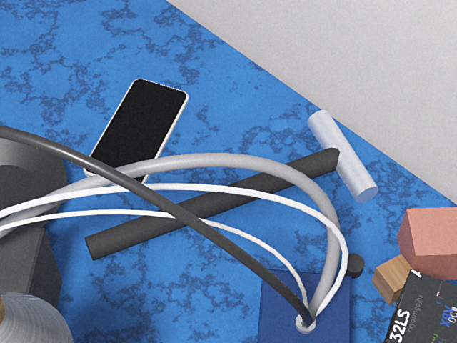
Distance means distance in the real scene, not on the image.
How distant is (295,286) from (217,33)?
2.663 feet

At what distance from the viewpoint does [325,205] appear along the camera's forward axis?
679mm

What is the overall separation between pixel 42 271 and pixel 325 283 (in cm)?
24.8

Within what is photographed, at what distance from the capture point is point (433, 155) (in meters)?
1.249

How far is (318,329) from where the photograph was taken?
28.68 inches

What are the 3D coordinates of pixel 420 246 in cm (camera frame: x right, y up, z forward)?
(18.1, -7.1, 76.9)

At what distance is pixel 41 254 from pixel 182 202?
0.552 feet

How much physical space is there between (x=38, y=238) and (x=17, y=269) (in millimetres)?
34

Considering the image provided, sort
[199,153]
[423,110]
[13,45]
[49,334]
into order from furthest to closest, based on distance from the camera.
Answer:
1. [423,110]
2. [13,45]
3. [199,153]
4. [49,334]

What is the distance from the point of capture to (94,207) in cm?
85.0

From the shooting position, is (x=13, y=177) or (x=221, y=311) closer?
(x=221, y=311)

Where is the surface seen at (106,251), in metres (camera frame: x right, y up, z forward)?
(-0.119, -0.078, 0.801)

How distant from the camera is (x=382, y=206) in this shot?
0.856 metres

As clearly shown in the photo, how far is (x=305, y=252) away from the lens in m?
0.823

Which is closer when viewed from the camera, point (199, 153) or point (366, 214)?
point (199, 153)

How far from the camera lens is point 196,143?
899 millimetres

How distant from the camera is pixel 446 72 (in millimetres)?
1119
